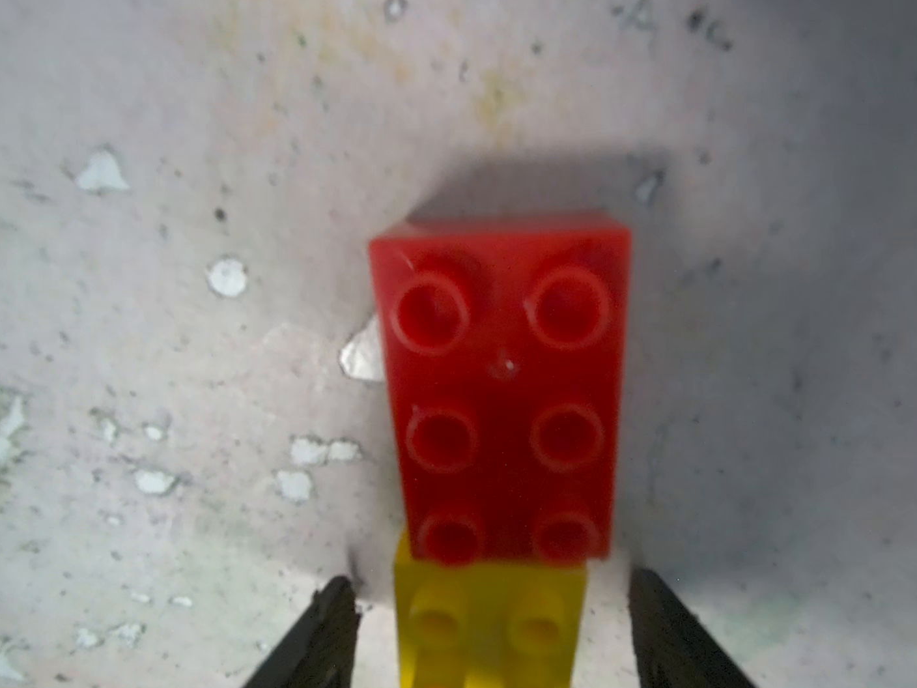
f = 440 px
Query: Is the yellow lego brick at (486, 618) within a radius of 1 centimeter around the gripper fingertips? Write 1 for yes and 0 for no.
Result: 0
